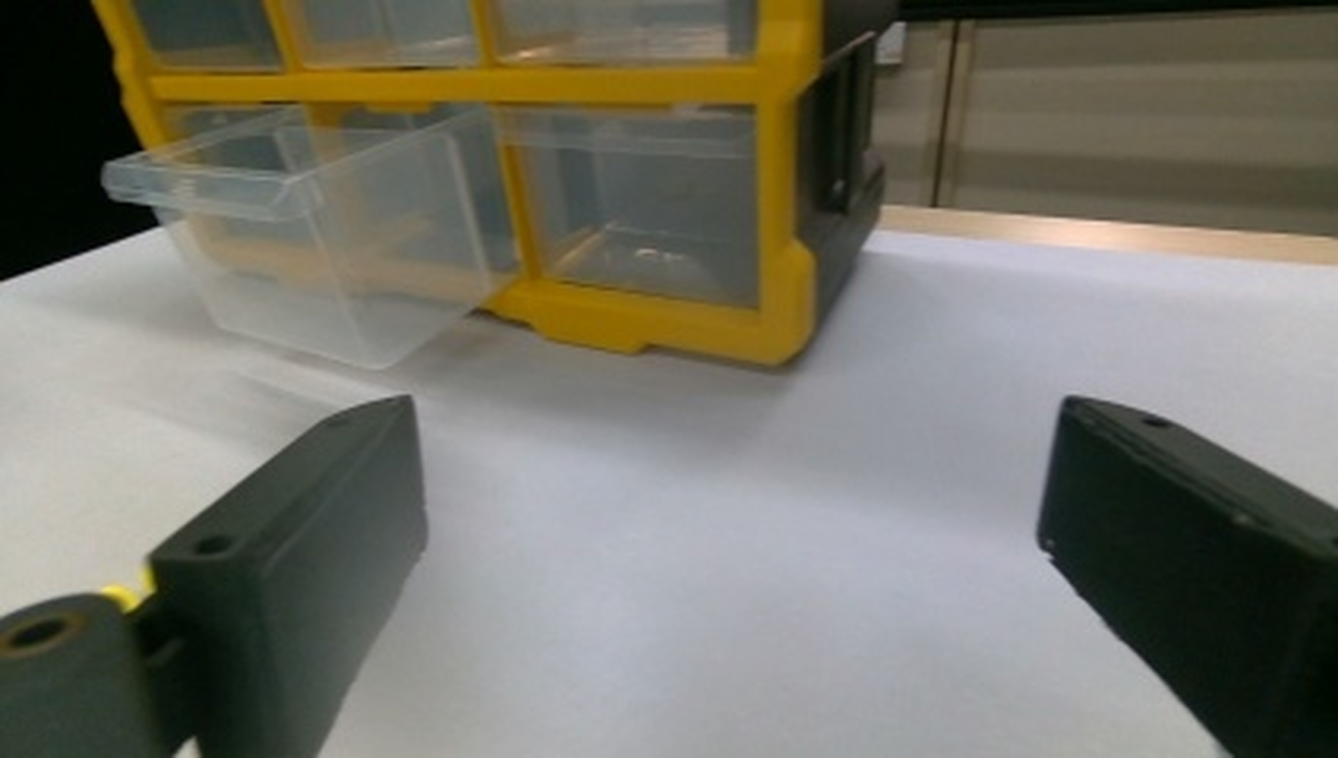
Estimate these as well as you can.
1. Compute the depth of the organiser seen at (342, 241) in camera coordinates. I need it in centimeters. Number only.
24
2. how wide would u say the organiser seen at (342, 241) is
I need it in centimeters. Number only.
14
